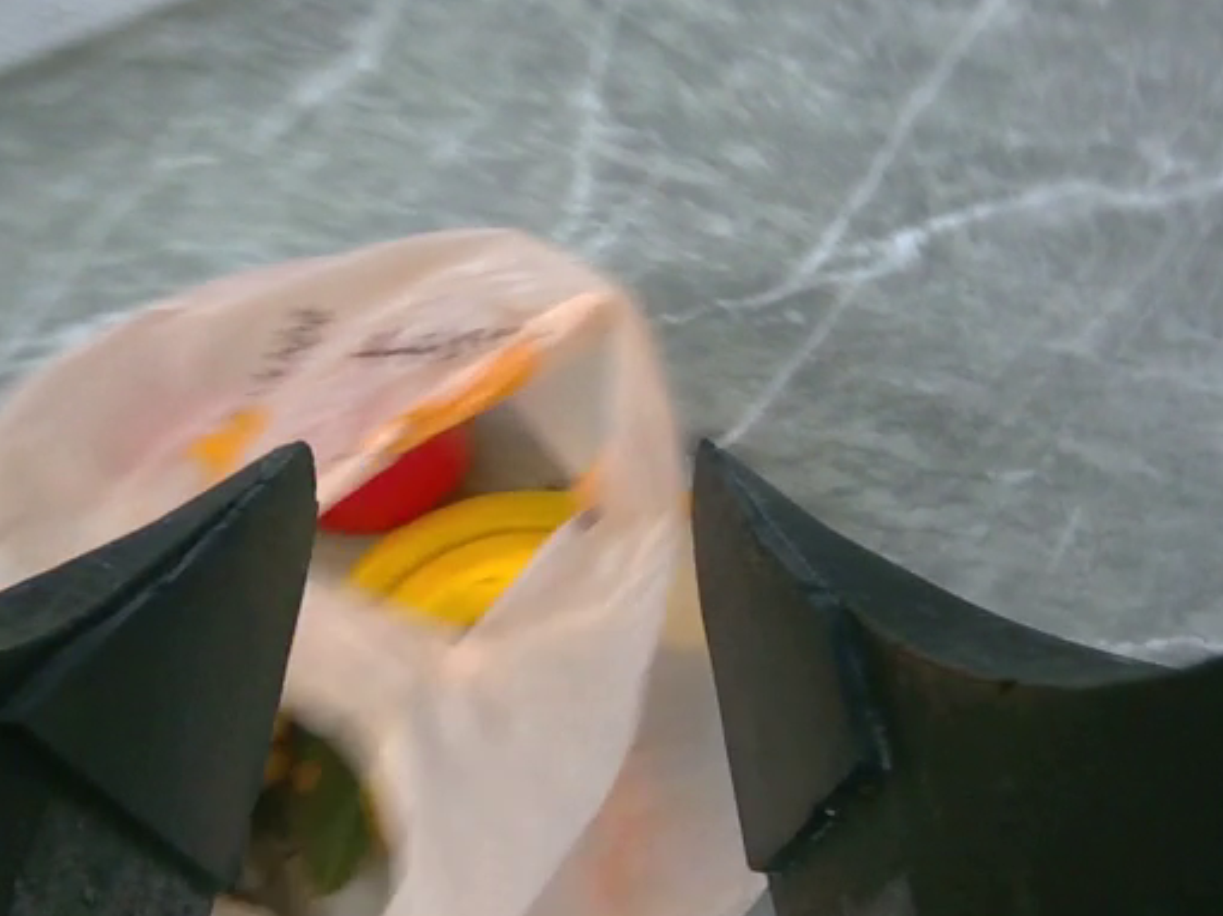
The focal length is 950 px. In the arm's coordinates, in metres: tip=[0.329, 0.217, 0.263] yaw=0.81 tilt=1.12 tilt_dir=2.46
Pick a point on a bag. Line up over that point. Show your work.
Bag: pixel (531, 814)
Going straight down, the gripper lands at: (630, 539)
Error right in the image ≈ -0.006 m
Error up in the image ≈ -0.064 m
Image right, in the arm's axes = (cos(yaw), sin(yaw)) = (cos(0.81), sin(0.81)) = (0.689, 0.724)
Image up, in the arm's axes = (-sin(yaw), cos(yaw)) = (-0.724, 0.689)
Move = error right × image right + error up × image up = -0.006 × (0.689, 0.724) + (-0.064) × (-0.724, 0.689) = (0.042, -0.048) m
New position = tip + move = (0.329, 0.217) + (0.042, -0.048) = (0.371, 0.169) m
Length of the move = √(0.042² + (-0.048)²) = 0.064 m
Lined up before the move (within 0.02 m)? 0.064 ≥ 0.02, so no
